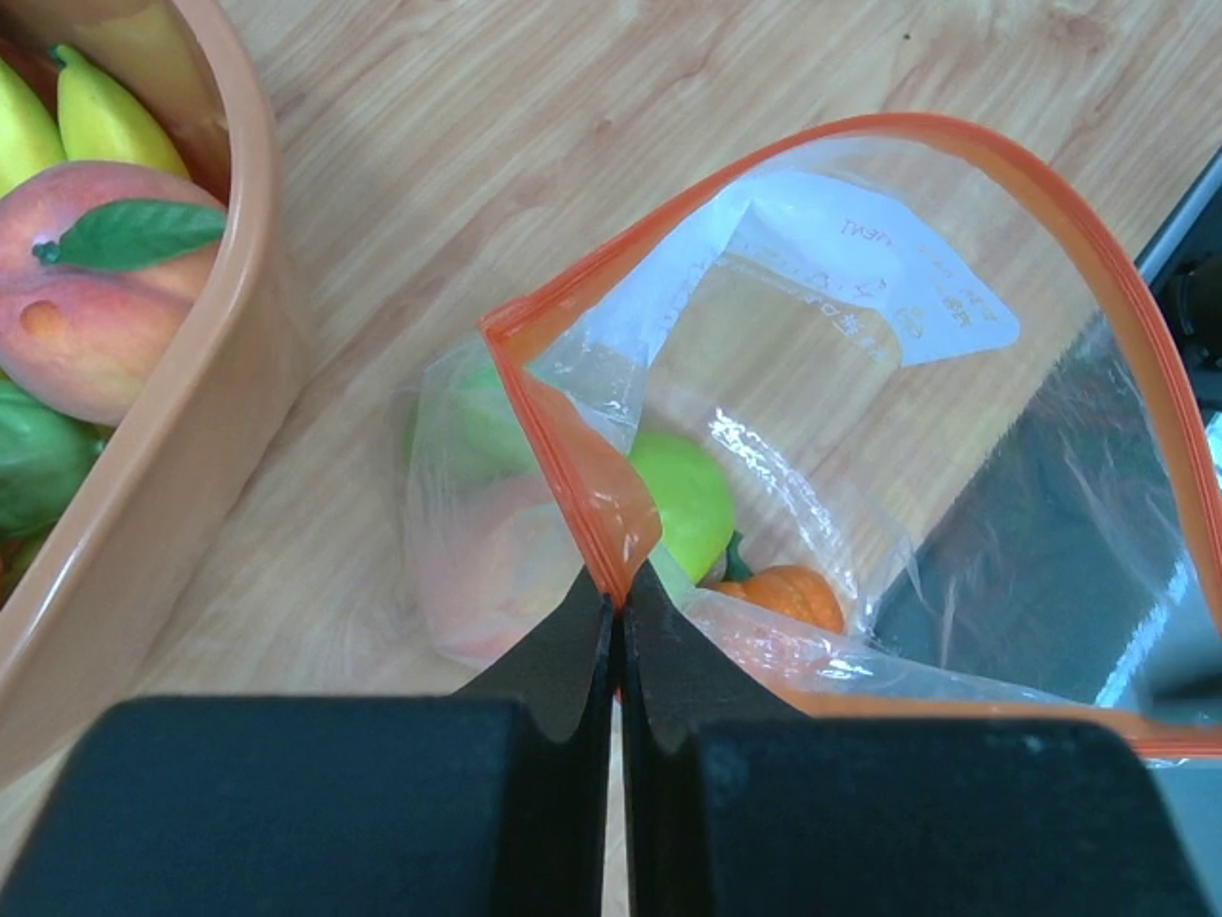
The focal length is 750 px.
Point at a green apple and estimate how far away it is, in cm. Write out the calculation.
Position in the image: (690, 488)
Edge pixels: (663, 433), (716, 562)
Apparent size = sqrt((716 - 663)^2 + (562 - 433)^2) = 139 px
Physical size ≈ 5.5 cm
Distance from the camera = focal length * physical size / apparent size = 750 * 5.5 / 139 = 29.7 cm
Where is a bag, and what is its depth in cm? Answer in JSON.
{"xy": [913, 352], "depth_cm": 38.9}
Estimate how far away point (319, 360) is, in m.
0.329
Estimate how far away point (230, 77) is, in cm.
16.8
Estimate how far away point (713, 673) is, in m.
0.086
